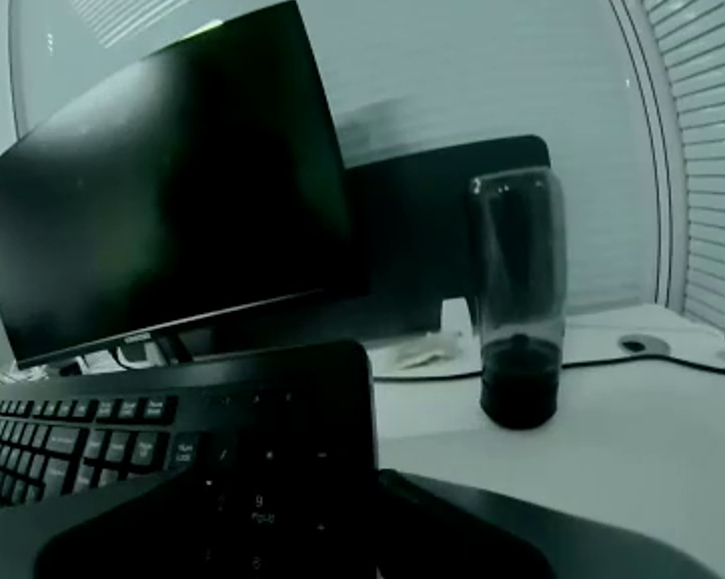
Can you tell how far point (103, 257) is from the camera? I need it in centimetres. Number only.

30.4

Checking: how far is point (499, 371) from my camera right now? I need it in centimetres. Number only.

24.0

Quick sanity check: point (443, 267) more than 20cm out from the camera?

yep

